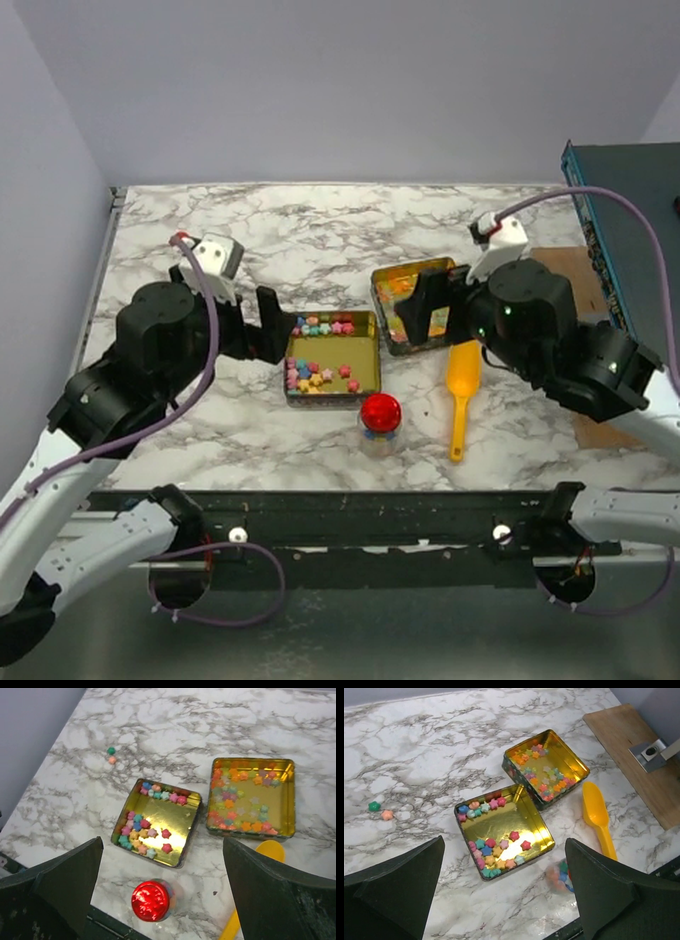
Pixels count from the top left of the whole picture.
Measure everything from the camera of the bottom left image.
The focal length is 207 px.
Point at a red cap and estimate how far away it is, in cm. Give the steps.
Location: (150, 899)
Edges: (131, 901), (169, 901)
Span in the image = 169 − 131 = 38 px
Real span ≈ 6.3 cm
Distance from the camera = focal length × real span / span in the image = 207 × 6.3 / 38 = 34.3 cm
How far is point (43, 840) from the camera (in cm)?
57.8
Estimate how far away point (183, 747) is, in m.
0.567
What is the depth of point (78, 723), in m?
0.699
